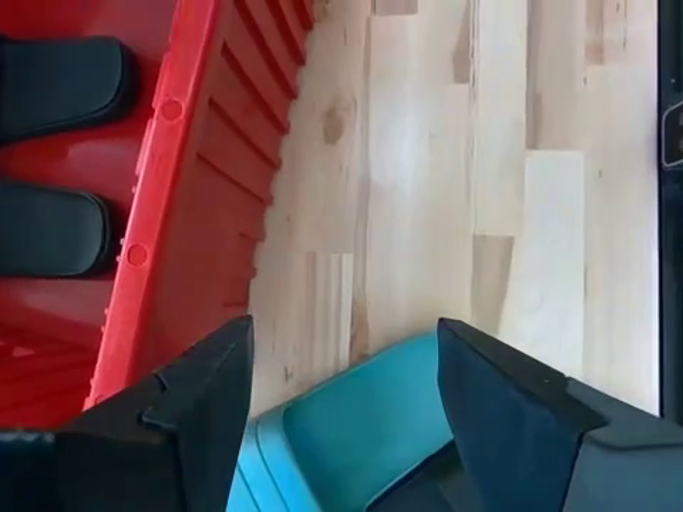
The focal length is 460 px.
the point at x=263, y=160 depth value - 364 millimeters.
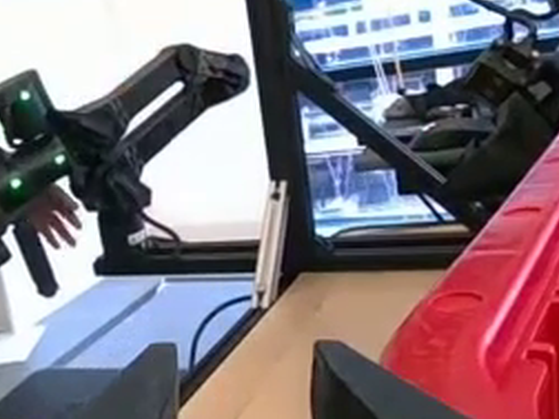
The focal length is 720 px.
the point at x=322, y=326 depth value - 678 millimeters.
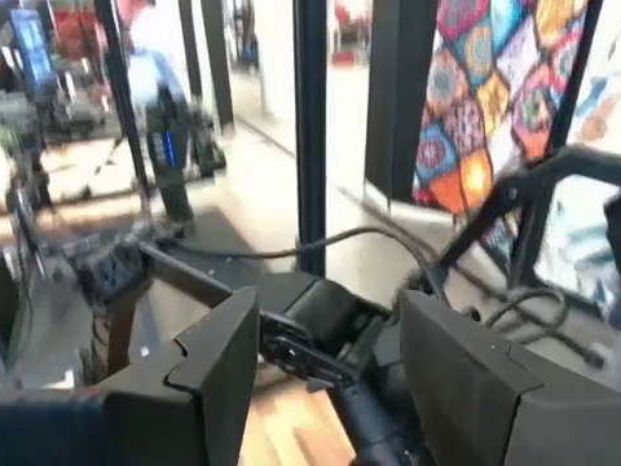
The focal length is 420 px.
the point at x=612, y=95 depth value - 1780 millimeters.
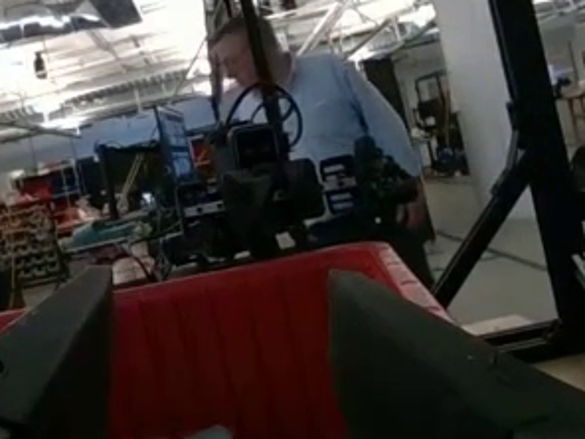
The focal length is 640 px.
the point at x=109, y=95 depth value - 5504 millimeters.
